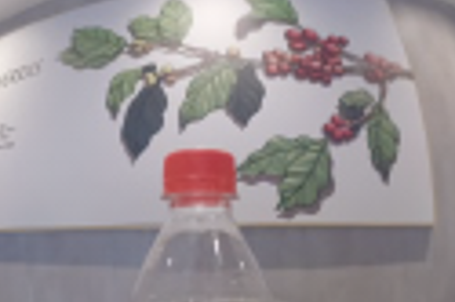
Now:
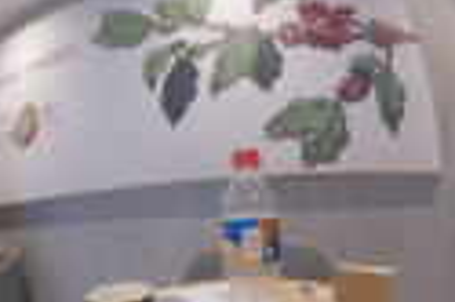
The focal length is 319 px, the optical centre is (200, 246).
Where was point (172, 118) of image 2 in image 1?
[133, 151]
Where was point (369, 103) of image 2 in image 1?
[358, 145]
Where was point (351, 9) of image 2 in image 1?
[343, 40]
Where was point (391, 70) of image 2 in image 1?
[384, 109]
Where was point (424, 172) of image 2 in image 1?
[415, 224]
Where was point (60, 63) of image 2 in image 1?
[22, 81]
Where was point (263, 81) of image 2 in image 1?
[240, 115]
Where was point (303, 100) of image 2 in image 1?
[284, 138]
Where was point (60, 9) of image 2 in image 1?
[33, 22]
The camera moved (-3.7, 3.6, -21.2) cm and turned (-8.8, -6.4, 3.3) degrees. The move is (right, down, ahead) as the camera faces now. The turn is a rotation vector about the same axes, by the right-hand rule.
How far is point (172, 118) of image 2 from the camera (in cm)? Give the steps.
Same point in image 1: (133, 151)
Lens distortion: too large to triangulate
Depth ≈ 140.6 cm
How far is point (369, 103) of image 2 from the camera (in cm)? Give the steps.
Same point in image 1: (358, 145)
Lens distortion: too large to triangulate
Depth ≈ 118.8 cm
